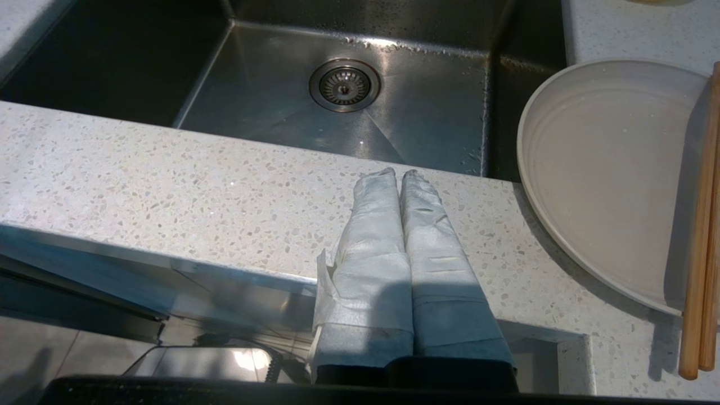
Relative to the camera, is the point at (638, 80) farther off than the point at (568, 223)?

Yes.

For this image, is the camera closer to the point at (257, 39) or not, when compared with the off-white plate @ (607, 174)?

No.

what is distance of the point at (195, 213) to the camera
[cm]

Around 24.9 cm.

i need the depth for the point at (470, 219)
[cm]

Estimated at 24.7 cm.

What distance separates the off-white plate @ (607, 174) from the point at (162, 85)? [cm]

roughly 56.2 cm

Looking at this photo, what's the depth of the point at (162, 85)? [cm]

52.8 cm from the camera.

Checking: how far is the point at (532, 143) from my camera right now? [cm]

25.6 cm.

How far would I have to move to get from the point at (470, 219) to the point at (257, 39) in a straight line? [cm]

58.7 cm or so.

